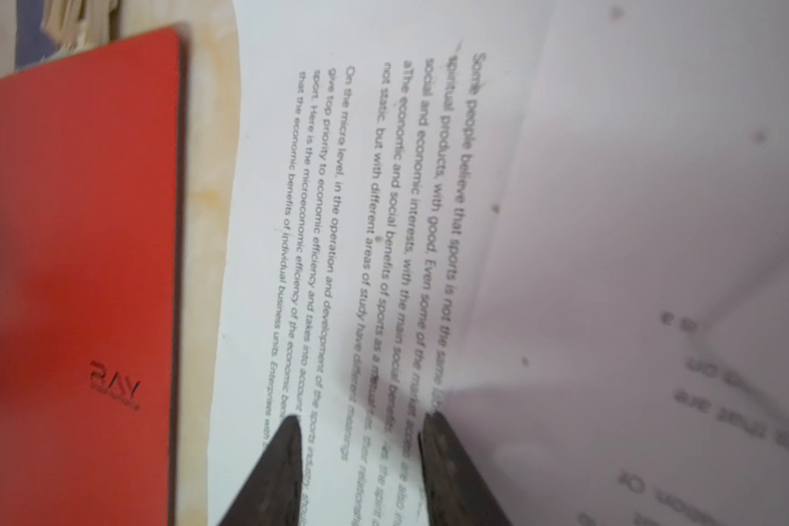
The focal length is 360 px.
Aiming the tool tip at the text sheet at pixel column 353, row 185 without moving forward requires 0.1 inches to the left and 2.0 inches up.
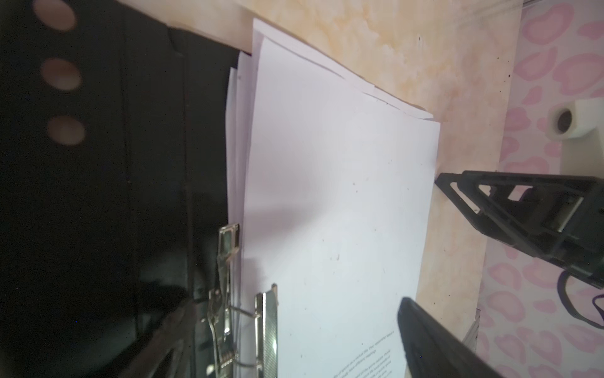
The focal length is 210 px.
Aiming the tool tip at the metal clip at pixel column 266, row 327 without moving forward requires 0.6 inches to the left and 1.0 inches down.
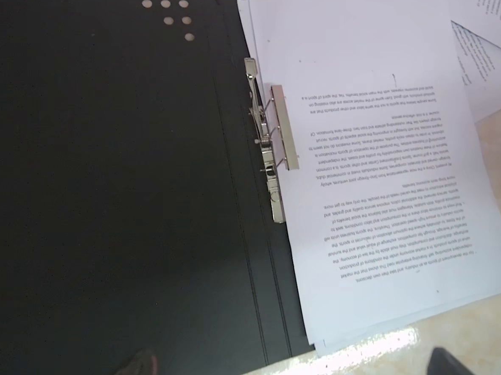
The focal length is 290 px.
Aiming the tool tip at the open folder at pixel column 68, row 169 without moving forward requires 6.4 inches to the left and 0.5 inches up.
